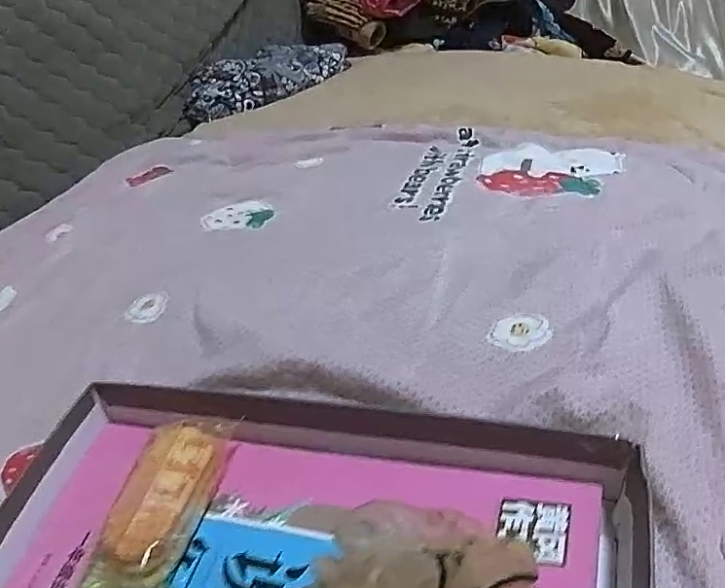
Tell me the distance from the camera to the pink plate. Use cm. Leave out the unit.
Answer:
No pink plate visible.
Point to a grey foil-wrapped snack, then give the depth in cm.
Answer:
Not in frame.
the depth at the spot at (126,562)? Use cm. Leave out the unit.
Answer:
22.9
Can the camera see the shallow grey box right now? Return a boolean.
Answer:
True
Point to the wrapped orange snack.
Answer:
(167,506)
